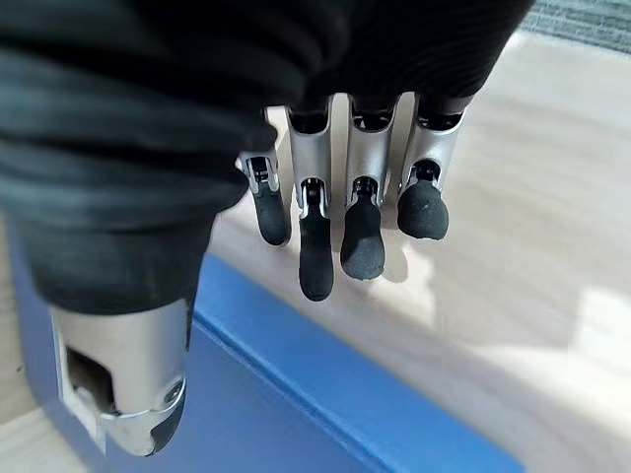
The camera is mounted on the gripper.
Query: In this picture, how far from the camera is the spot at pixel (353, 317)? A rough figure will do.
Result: Around 0.17 metres.
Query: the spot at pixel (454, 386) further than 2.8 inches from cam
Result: Yes.
